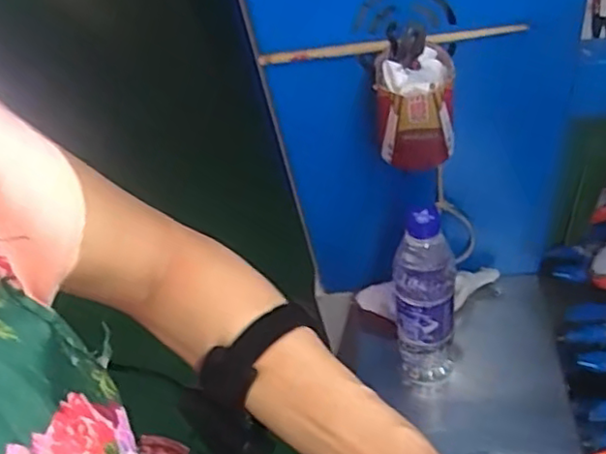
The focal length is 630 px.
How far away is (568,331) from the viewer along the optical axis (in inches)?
28.36

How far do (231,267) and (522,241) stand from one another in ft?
1.40

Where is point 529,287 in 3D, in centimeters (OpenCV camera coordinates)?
(28.5, 7.5, 74.3)

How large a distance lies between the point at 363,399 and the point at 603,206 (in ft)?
1.94

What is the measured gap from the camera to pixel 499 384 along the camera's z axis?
2.403 feet

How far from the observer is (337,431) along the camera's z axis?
35.5 cm

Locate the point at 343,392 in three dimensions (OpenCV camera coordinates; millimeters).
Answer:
(26, 99, 367)

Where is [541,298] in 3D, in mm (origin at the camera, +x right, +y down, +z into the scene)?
(301, 90, 741)

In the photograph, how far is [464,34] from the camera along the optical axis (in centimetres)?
53.0

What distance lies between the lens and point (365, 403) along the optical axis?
1.185 feet

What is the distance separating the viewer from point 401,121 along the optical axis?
1.720 ft

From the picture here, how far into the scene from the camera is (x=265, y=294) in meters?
0.41

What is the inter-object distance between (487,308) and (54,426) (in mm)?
621

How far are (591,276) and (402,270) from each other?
0.977 ft

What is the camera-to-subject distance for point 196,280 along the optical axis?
16.15 inches

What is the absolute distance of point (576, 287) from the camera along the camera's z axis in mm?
768
